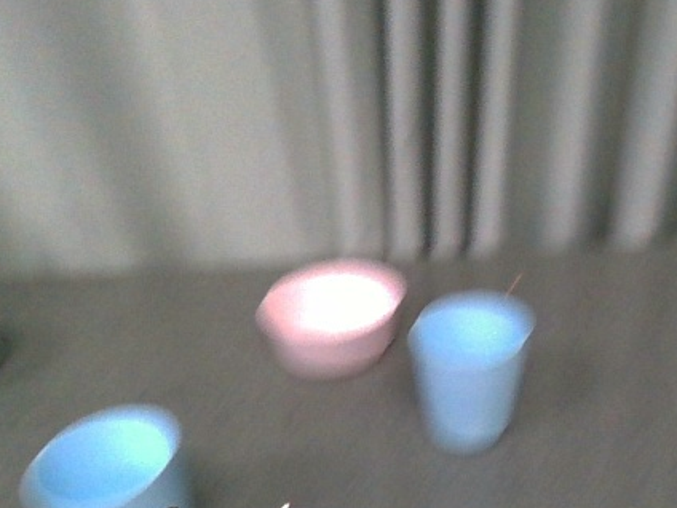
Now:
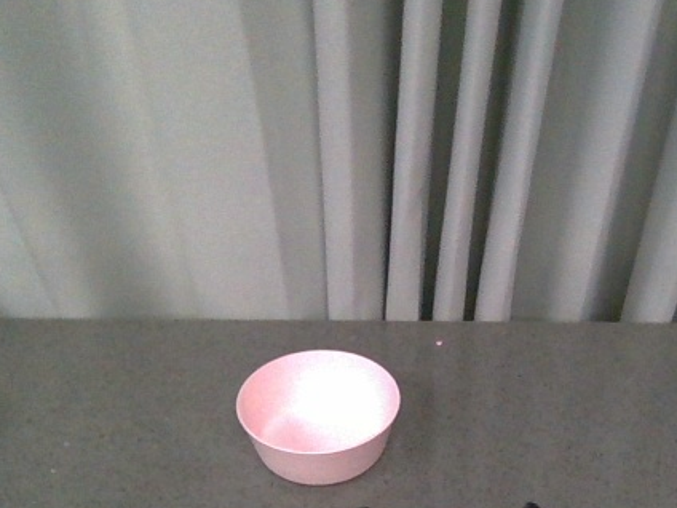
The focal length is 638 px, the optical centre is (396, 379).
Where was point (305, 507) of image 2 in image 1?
[321, 392]
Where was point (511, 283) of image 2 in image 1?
[501, 212]
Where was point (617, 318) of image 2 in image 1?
[602, 244]
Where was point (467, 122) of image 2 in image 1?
[448, 62]
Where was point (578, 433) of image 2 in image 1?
[560, 329]
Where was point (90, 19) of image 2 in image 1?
out of view
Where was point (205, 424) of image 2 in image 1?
[233, 338]
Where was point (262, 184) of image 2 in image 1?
[274, 133]
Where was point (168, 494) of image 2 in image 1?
[205, 389]
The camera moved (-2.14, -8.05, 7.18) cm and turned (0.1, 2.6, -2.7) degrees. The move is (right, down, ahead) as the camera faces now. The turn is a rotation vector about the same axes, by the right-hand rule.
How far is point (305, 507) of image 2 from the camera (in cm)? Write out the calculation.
Same point in image 1: (321, 392)
Lens distortion: small
Corrected for the turn = (321, 392) rotated by (-0.1, -2.6, 2.7) degrees = (291, 389)
Parallax in y = 389 - 507 = -118 px
Pixels from centre = 389 - 379 = 10 px
Depth = (focal length × move down - pixels from centre × move ahead) / parallax = (638 × (-8.05) - 10 × 7.18) / (-118) = (-5135.9 - 71.8) / (-118) = -5207.7 / (-118) = 44.1 cm
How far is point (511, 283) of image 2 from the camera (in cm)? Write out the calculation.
Same point in image 1: (501, 212)
Lens distortion: small
Corrected for the turn = (501, 212) rotated by (-0.1, -2.6, 2.7) degrees = (479, 219)
Parallax in y = 219 - 283 = -64 px
Pixels from centre = 219 - 379 = -160 px
Depth = (focal length × move down - pixels from centre × move ahead) / parallax = (638 × (-8.05) - (-160) × 7.18) / (-64) = (-5135.9 - (-1148.8)) / (-64) = -3987.1 / (-64) = 62.3 cm
